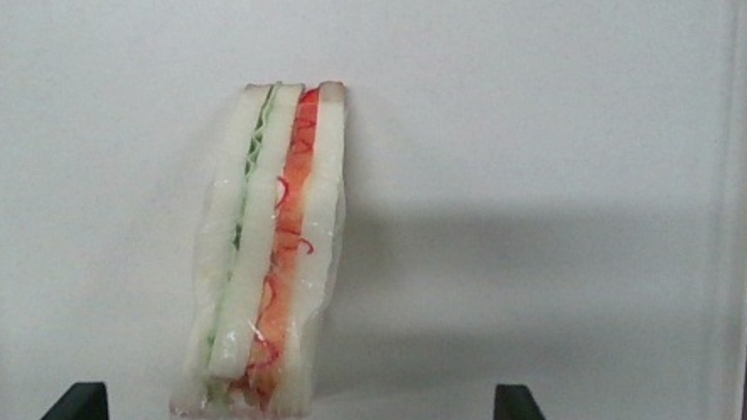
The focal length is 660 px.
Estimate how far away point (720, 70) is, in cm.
29.8
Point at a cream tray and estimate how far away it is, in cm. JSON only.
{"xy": [570, 110], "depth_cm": 30.0}
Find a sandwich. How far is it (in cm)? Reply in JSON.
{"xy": [267, 262], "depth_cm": 23.7}
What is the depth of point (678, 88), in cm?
29.9
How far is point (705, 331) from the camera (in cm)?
31.6
